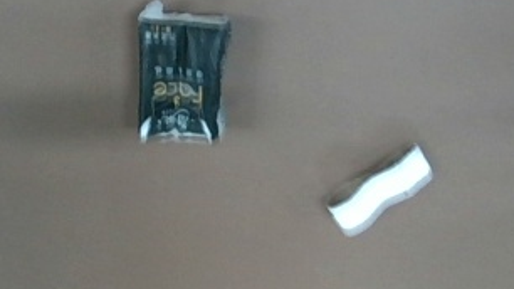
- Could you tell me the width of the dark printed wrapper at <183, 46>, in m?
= 0.047
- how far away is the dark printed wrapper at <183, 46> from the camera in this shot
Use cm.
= 37.5
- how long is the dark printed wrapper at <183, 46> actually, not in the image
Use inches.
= 3.0
